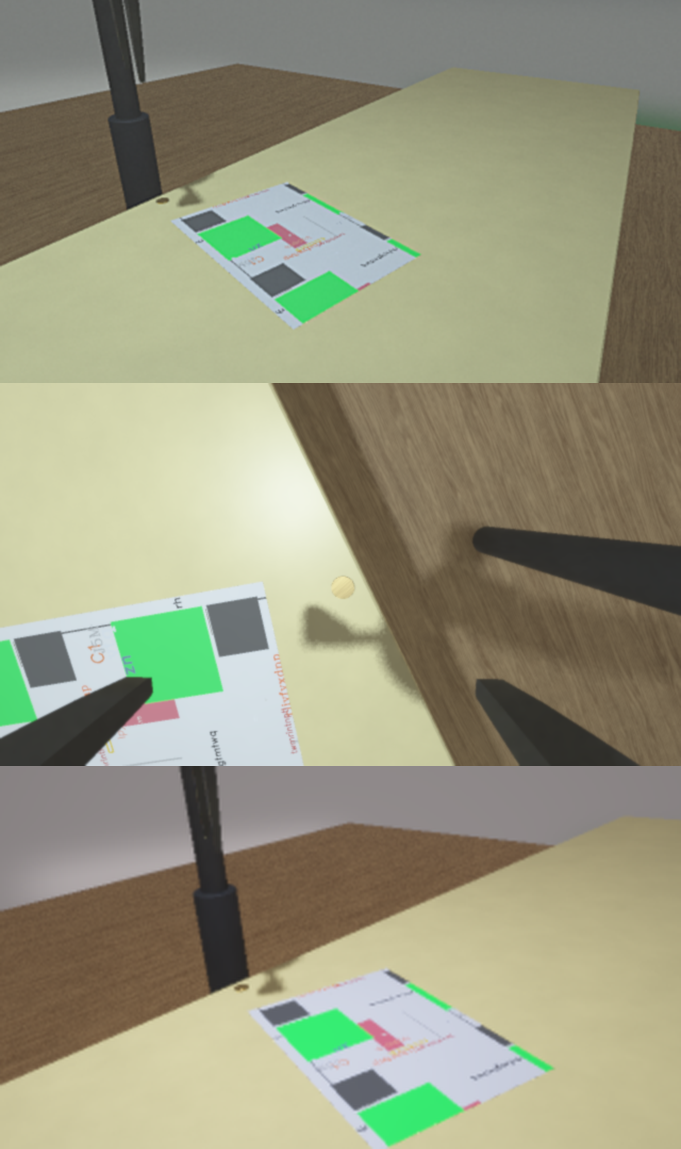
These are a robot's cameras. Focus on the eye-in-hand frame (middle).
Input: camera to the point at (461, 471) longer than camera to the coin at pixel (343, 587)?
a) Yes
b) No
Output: a
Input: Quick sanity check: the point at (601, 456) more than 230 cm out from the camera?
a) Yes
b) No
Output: b
